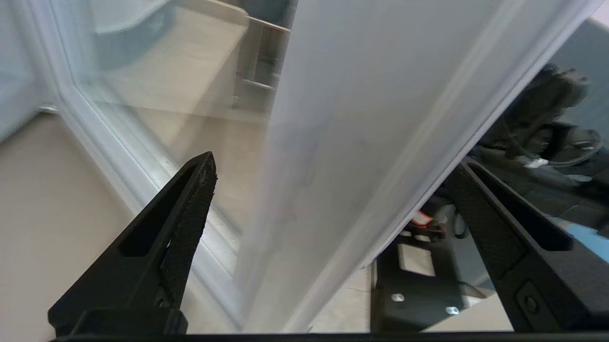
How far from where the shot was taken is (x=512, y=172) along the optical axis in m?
0.471

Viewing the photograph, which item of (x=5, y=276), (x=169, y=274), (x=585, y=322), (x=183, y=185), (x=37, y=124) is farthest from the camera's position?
(x=37, y=124)

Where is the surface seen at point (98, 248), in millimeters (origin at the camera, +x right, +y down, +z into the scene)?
(-202, 74, 299)

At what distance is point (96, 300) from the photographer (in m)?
0.068

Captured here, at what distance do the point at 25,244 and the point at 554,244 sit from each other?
1.252 feet

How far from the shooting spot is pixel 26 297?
253mm

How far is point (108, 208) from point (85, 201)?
24 millimetres

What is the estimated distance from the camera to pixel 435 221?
559 millimetres

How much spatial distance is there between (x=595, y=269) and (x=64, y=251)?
365mm

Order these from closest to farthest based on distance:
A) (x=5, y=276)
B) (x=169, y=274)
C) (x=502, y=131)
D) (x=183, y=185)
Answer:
(x=169, y=274) < (x=183, y=185) < (x=5, y=276) < (x=502, y=131)

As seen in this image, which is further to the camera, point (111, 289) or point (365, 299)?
point (365, 299)

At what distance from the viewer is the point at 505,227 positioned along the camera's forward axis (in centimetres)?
8.8

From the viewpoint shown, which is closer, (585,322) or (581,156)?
(585,322)

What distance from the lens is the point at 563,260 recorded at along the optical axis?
2.90 inches

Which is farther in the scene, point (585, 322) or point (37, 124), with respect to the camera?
point (37, 124)

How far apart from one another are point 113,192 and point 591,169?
25.31 inches

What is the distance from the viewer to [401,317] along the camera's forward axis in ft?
1.433

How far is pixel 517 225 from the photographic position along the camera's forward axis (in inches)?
3.34

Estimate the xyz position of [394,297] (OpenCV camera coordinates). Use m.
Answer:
(0.133, 0.186, 0.459)

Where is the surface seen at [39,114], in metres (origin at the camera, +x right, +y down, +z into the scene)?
(-0.330, -0.072, 0.380)

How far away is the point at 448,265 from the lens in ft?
1.740

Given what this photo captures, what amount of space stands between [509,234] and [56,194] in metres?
0.396

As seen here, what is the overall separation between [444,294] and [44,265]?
1.668 feet
